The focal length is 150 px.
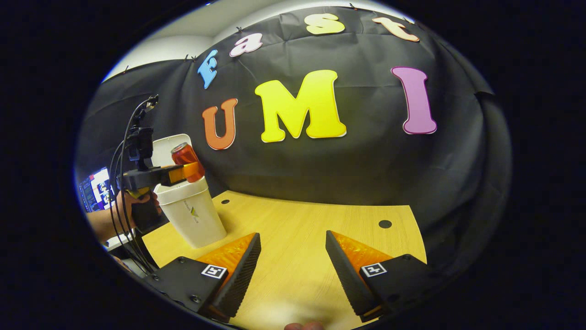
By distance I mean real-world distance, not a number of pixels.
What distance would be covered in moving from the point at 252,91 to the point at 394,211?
85.5 centimetres

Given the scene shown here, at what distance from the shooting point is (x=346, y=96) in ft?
1.382

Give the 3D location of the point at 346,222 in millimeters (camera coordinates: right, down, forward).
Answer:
(207, 235, 508)

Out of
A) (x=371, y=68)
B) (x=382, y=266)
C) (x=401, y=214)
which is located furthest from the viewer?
(x=401, y=214)

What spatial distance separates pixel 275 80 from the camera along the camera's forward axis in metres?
0.493

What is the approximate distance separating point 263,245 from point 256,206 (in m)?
0.283

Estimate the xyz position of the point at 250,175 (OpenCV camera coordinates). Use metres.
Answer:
(-0.208, 0.035, 0.699)

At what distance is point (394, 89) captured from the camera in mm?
342

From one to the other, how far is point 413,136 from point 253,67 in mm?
742

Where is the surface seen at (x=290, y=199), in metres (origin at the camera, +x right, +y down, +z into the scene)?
(-0.010, 0.169, 0.711)

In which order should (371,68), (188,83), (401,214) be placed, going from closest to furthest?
1. (371,68)
2. (401,214)
3. (188,83)

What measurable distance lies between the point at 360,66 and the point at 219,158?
2.681 ft

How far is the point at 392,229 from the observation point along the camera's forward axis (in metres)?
0.400

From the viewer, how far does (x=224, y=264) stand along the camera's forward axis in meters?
0.080

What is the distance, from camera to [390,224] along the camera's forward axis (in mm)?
430

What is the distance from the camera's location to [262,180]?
0.694 metres

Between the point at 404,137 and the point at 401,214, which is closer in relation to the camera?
the point at 404,137

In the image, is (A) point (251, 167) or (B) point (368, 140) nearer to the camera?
(B) point (368, 140)

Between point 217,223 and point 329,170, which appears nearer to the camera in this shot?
point 217,223

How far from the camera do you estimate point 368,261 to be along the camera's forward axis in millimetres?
80

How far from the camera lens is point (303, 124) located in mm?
514

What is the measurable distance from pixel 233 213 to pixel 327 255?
0.472 meters

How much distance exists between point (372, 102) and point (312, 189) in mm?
464
